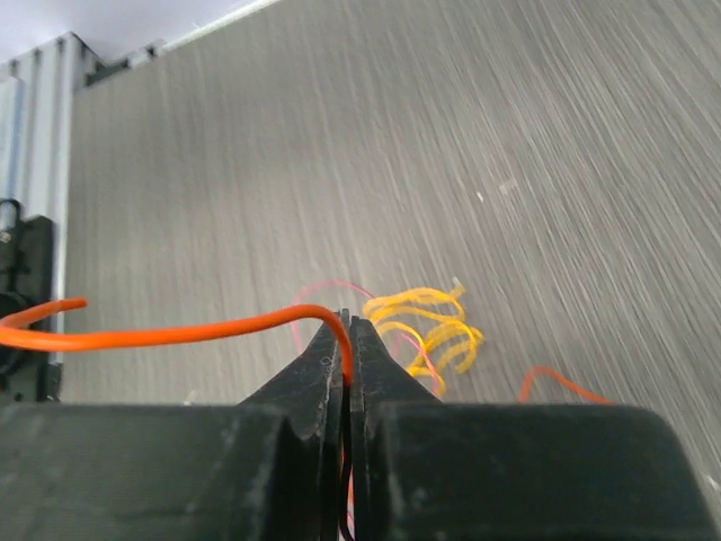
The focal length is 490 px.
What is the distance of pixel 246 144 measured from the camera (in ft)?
1.212

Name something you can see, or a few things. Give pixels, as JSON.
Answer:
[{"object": "yellow cable", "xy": [426, 325]}, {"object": "thin red strand", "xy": [352, 285]}, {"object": "orange cable", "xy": [170, 334]}]

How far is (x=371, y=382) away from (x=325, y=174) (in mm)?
263

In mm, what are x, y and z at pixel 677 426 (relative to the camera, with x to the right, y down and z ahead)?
(150, 74, 228)

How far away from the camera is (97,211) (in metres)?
0.394

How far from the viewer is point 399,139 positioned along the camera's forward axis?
1.081ft

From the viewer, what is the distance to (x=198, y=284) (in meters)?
0.338

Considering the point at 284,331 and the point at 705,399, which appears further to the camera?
the point at 284,331

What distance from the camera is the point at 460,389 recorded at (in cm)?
26.4

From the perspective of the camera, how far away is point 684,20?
0.297 m

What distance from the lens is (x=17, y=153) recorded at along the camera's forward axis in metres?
0.448

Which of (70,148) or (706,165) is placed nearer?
(706,165)

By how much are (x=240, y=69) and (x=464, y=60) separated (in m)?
0.183

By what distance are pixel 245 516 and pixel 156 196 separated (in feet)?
1.267

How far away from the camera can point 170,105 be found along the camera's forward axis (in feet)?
1.345

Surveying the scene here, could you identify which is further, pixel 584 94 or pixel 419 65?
pixel 419 65

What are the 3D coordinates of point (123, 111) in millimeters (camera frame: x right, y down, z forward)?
(-209, -140, 426)

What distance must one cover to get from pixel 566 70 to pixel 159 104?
322 millimetres
